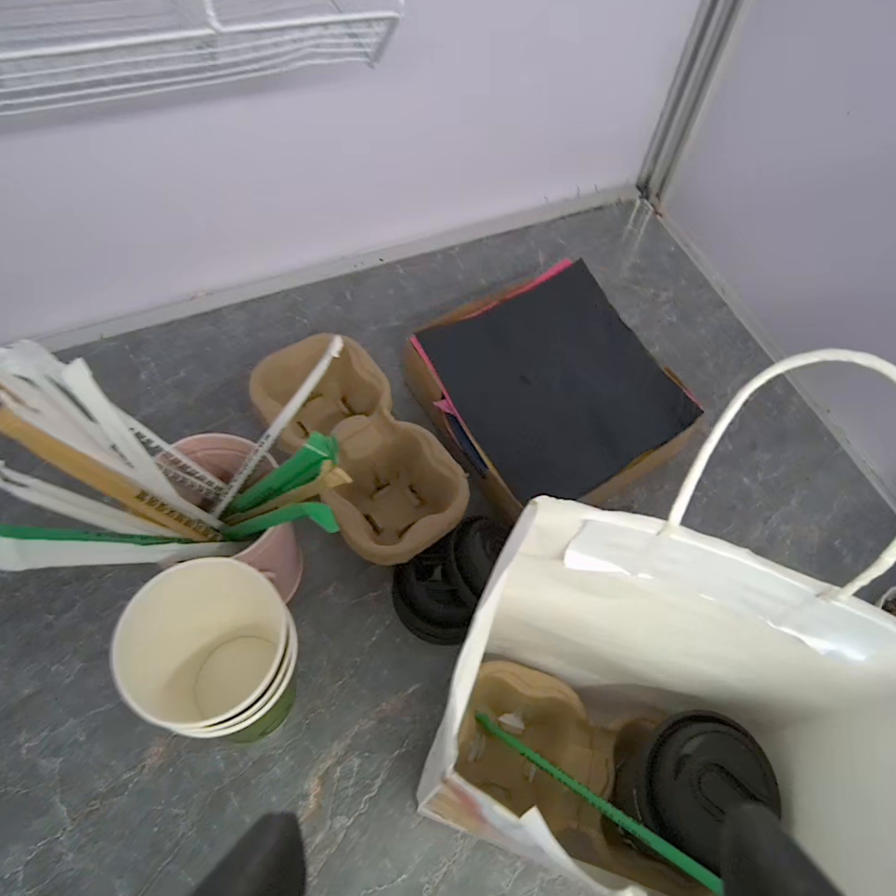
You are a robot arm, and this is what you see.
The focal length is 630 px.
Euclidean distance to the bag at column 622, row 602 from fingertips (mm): 237
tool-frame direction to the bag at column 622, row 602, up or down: down
